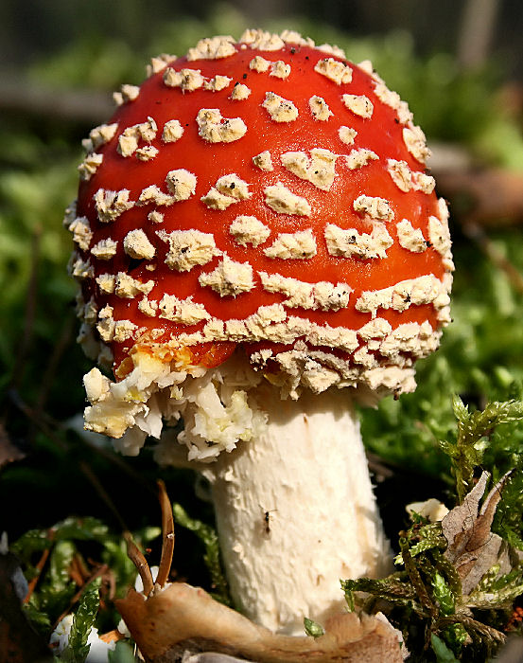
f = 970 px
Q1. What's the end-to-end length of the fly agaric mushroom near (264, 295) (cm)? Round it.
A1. ~10 cm

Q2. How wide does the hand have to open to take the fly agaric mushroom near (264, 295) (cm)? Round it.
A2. ~6 cm

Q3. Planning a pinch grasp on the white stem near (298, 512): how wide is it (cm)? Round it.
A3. ~3 cm

